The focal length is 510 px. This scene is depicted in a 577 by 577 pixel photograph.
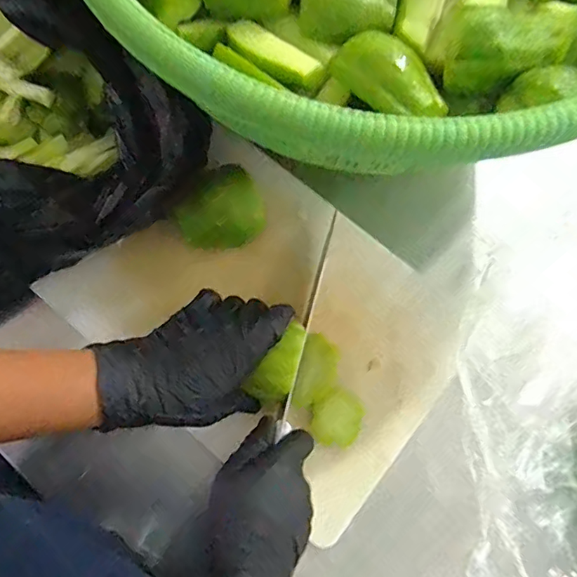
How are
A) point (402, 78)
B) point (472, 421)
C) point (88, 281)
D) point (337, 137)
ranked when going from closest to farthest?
point (337, 137) < point (402, 78) < point (472, 421) < point (88, 281)

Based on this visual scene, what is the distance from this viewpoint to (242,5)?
34.1 centimetres

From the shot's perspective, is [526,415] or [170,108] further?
[526,415]

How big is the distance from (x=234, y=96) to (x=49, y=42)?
7.18 inches

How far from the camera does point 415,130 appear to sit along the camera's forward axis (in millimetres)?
272

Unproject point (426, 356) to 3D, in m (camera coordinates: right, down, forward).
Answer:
(0.126, 0.061, 0.473)

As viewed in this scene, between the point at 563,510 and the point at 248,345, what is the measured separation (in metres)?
0.294

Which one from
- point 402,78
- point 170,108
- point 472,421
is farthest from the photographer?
point 472,421

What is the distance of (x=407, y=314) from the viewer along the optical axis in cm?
48.2

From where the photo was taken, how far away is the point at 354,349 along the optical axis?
0.480m

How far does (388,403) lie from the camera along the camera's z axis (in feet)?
1.541

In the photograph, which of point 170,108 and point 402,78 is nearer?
point 402,78

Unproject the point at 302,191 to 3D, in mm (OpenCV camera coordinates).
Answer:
(13, -95, 492)

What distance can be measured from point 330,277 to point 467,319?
0.426 feet

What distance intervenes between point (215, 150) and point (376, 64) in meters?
0.188

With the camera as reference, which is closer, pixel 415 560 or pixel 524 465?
pixel 524 465

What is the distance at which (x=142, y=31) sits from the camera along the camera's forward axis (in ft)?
0.921

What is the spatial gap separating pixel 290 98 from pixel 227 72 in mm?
38

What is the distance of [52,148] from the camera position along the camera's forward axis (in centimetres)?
40.0

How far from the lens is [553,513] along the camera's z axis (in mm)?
432

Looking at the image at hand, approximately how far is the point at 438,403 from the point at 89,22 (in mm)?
430

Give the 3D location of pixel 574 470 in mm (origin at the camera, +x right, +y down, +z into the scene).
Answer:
(226, 144, 419)

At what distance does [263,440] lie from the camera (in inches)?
16.02
